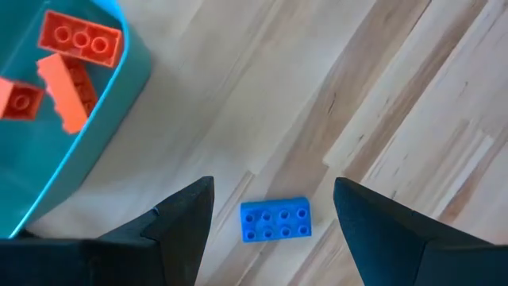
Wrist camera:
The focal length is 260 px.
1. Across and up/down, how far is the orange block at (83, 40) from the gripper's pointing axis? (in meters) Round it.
left by 0.16 m; up by 0.07 m
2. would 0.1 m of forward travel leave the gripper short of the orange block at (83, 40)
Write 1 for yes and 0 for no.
1
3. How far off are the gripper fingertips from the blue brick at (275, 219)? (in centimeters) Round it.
14 cm
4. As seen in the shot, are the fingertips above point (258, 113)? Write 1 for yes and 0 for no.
0
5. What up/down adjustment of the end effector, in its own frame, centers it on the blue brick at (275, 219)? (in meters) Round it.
down by 0.09 m
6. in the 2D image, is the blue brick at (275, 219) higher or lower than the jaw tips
lower
